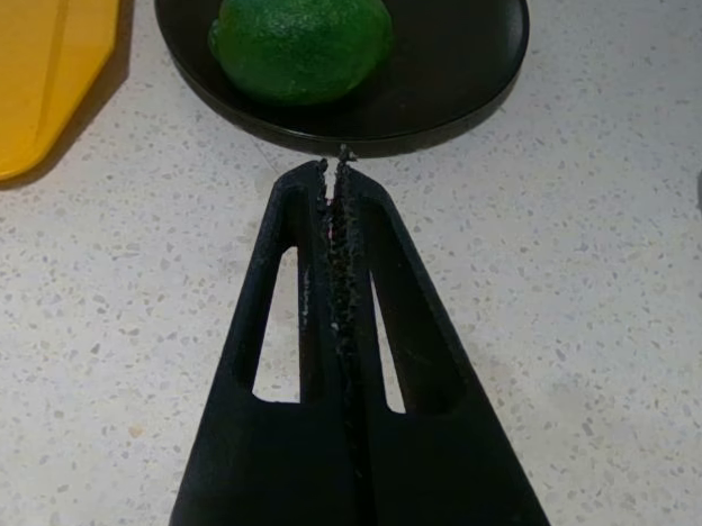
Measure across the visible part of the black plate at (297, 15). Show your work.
True size ≈ 19.8 cm
Endpoints: (156, 15), (528, 15)
Size in pixels = 528 - 156 = 372 px
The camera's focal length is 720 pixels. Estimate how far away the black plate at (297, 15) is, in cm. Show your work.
Depth = focal length × true size / size in pixels = 720 × 19.8 / 372 = 38.3 cm
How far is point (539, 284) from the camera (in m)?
0.33
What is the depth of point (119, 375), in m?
0.29
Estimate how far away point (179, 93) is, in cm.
37.1
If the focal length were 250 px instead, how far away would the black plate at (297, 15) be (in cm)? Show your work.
Depth = focal length × true size / size in pixels = 250 × 19.8 / 372 = 13.3 cm
